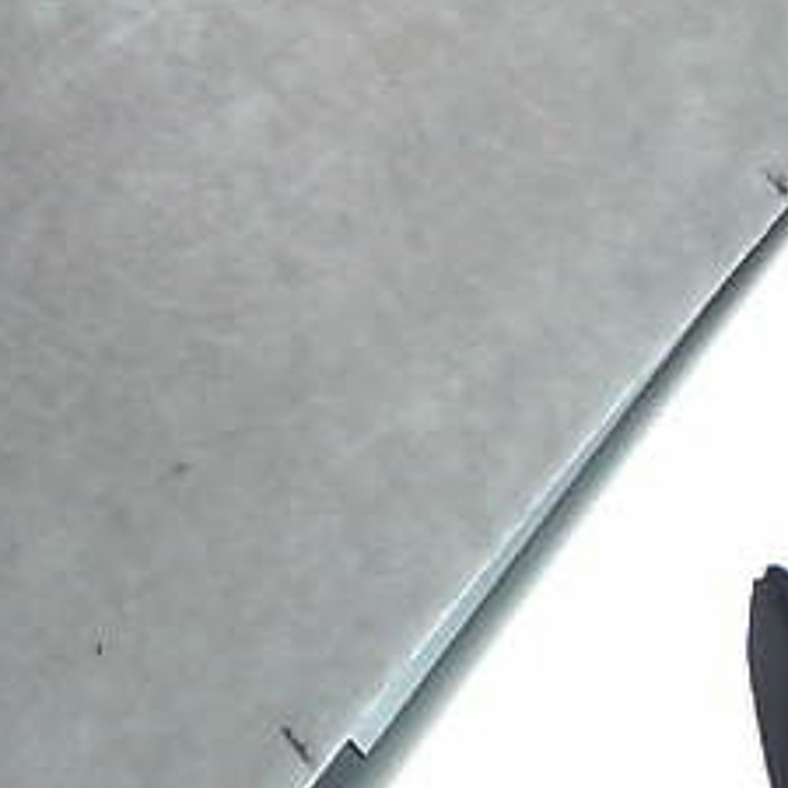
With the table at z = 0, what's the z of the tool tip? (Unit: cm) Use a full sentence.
The tool tip's height over the table is 18.8 centimetres.

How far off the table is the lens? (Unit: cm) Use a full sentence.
The lens's height over the table is 29.7 centimetres.

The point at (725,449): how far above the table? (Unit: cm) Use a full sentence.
Relative to the table, the height of the point at (725,449) is 0.0 centimetres.

